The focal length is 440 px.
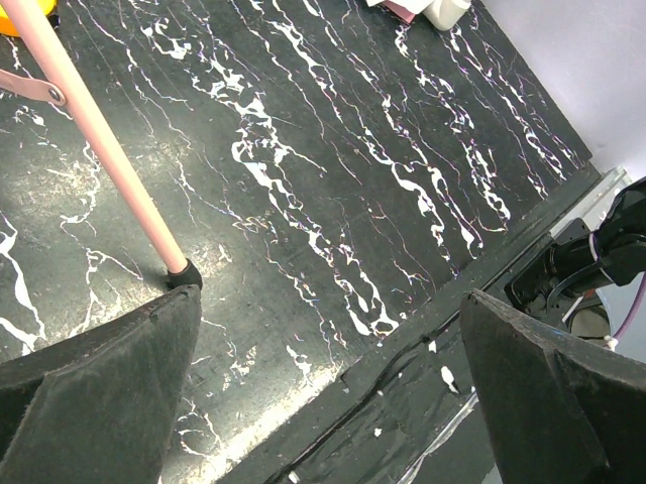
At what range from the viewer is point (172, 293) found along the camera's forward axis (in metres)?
0.135

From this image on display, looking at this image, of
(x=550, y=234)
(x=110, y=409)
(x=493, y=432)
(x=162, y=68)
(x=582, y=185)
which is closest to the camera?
(x=110, y=409)

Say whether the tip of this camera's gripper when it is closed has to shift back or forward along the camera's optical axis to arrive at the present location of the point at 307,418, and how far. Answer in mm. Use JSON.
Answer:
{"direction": "forward", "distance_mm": 179}

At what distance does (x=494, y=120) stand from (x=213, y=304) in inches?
17.87

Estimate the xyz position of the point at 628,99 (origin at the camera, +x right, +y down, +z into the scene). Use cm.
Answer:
(45.0, -21.0, 62.4)

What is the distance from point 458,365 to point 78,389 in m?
0.381

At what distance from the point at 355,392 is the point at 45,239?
9.97 inches

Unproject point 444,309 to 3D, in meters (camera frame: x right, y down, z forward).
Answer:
(0.120, 0.066, 0.426)

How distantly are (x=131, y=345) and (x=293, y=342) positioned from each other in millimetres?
249

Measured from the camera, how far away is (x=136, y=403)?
104mm

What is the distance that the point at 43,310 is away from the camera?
0.916 feet

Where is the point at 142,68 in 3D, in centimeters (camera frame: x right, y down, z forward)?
(-15.3, -14.8, 37.5)

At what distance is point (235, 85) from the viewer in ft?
1.350

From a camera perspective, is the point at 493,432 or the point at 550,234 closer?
the point at 493,432

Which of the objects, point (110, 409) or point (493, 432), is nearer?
point (110, 409)

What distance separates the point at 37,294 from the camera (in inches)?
11.06

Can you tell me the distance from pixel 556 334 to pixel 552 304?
0.434 m

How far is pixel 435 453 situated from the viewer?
360mm

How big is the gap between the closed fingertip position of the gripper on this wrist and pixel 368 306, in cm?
24.3

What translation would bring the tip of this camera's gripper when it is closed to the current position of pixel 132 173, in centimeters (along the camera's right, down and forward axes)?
(-10.9, -5.8, 10.0)

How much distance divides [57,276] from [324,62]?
1.110 ft

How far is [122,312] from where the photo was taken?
299mm

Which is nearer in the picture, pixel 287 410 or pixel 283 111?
pixel 287 410

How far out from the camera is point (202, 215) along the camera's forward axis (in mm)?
349

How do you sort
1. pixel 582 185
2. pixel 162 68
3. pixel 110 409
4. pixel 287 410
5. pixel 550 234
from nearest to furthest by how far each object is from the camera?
pixel 110 409 → pixel 287 410 → pixel 162 68 → pixel 550 234 → pixel 582 185

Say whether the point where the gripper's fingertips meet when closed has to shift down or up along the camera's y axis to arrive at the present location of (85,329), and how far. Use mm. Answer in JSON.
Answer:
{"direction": "down", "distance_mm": 38}

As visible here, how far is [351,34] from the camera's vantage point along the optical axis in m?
0.514
